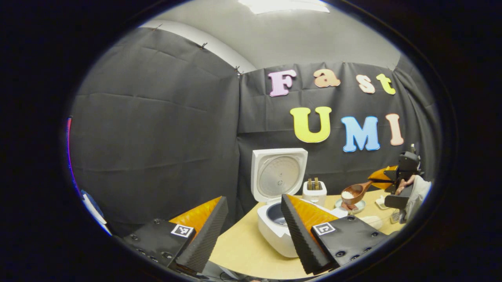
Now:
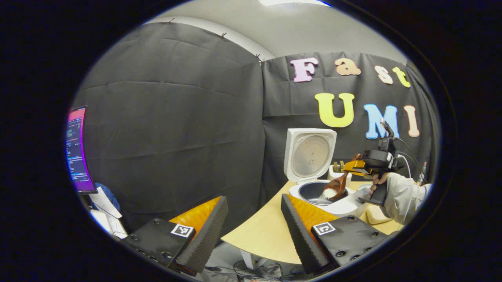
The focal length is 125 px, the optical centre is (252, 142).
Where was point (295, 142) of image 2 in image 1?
[260, 165]
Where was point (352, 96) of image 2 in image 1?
[329, 109]
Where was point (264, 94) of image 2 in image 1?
[240, 109]
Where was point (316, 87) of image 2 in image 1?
[292, 101]
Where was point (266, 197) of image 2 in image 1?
[243, 212]
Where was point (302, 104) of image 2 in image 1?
[277, 119]
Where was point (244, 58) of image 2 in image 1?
[222, 71]
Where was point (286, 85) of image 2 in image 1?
[262, 100]
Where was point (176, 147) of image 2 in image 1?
[147, 163]
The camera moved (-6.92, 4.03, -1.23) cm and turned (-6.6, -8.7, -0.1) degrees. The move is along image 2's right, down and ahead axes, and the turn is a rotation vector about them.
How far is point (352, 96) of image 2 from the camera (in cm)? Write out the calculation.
In image 1: (329, 109)
Lens distortion: too large to triangulate
Depth ≈ 72.8 cm
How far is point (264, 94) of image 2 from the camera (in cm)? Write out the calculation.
In image 1: (240, 109)
Lens distortion: too large to triangulate
Depth ≈ 125.8 cm
